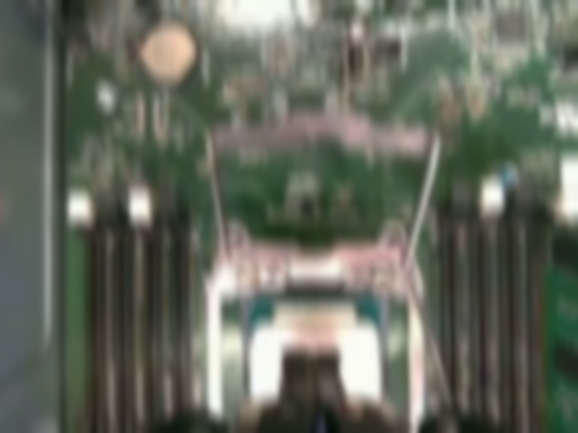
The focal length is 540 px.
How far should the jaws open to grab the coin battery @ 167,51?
2.3 centimeters
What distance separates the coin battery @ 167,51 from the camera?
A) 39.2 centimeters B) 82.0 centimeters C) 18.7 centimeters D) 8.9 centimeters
C) 18.7 centimeters
